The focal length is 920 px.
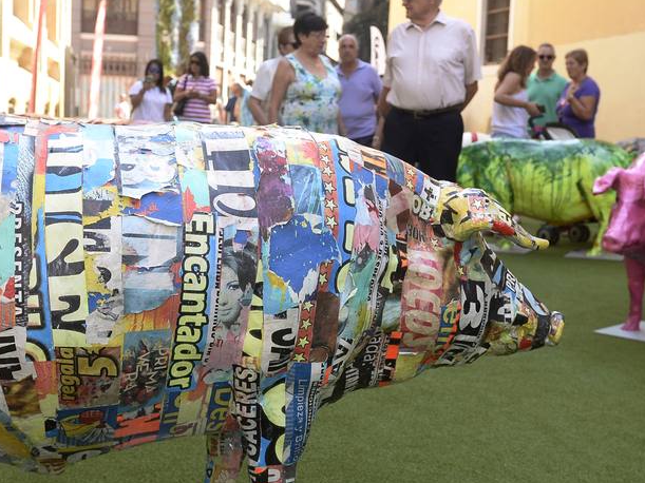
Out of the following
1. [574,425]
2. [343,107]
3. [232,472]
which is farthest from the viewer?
[343,107]

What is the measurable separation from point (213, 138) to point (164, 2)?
22835mm

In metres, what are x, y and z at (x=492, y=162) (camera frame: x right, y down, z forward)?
(1.38, -0.64, 7.50)

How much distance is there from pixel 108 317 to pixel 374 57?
9806 mm

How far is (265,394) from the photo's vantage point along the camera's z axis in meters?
2.04

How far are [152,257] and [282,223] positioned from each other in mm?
281

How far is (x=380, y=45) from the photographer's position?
35.9ft

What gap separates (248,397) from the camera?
80.0 inches

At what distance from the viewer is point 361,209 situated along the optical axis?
2046mm

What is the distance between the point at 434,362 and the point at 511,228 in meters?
0.39

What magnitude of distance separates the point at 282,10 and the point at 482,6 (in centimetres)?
2990

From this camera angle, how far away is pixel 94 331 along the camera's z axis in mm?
1850

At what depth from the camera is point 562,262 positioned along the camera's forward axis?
743cm

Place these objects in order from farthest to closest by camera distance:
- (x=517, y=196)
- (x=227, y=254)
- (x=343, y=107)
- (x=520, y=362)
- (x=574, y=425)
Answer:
(x=517, y=196)
(x=343, y=107)
(x=520, y=362)
(x=574, y=425)
(x=227, y=254)

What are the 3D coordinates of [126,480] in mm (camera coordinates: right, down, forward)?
(-622, 756, 2947)

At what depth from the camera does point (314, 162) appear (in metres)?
2.03

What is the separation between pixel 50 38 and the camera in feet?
62.9

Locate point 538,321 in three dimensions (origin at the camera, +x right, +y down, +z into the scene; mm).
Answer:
(547, 200, 2347)

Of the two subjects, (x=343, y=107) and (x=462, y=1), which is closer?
(x=343, y=107)

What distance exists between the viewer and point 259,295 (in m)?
1.94

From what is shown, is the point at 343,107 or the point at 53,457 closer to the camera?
the point at 53,457

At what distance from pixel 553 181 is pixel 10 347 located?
5.98 m

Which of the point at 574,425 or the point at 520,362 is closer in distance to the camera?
the point at 574,425
